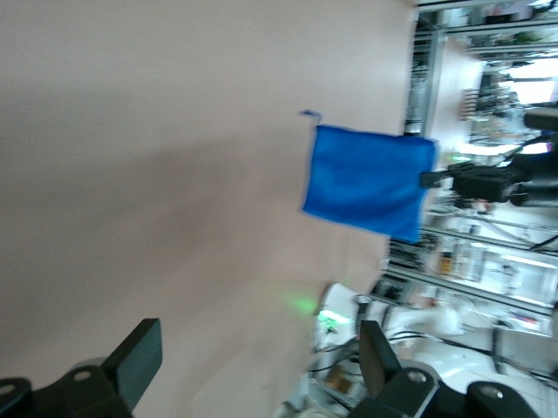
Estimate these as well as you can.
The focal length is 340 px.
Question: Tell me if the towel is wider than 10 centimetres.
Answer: yes

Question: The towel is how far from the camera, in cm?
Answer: around 49.4 centimetres

